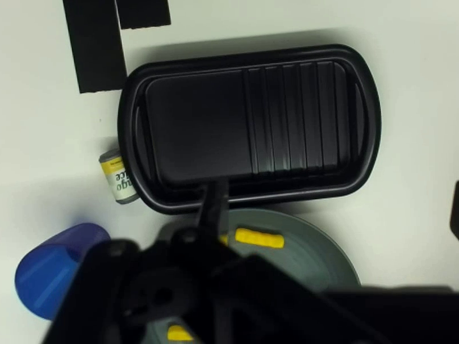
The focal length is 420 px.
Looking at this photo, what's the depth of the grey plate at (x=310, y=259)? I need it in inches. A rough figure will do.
~19 in.
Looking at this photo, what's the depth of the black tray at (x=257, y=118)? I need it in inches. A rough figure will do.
~17 in.
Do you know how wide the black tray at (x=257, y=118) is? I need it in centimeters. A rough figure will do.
~16 cm.
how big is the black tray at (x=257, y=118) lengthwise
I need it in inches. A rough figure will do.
~10 in.
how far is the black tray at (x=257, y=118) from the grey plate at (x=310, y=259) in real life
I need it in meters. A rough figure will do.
~0.17 m.
